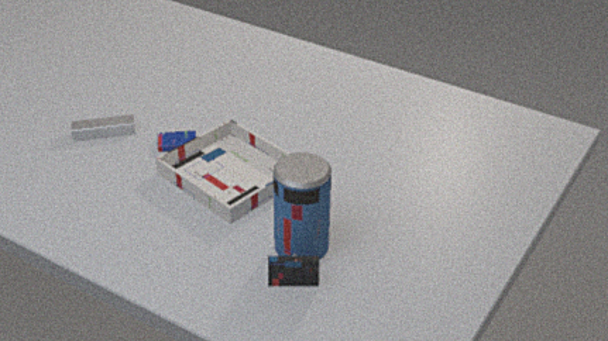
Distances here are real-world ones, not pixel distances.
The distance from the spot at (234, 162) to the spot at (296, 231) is 22.5 cm.
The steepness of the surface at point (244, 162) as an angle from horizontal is 0°.
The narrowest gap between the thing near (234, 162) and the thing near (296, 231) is 6.1 cm.
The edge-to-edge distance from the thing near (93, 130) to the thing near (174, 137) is 3.4 cm.
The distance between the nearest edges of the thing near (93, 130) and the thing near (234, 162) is 9.6 cm.
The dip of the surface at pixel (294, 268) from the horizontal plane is 88°.
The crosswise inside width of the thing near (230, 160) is 12.8 cm.
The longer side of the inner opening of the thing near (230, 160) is 14.2 cm.
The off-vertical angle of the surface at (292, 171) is 90°.
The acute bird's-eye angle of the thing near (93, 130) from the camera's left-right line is 13°.
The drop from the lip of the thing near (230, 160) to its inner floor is 2.2 cm.
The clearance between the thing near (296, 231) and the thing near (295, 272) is 2.4 cm.
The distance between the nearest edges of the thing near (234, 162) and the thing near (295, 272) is 11.3 cm.
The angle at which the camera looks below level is 37°.
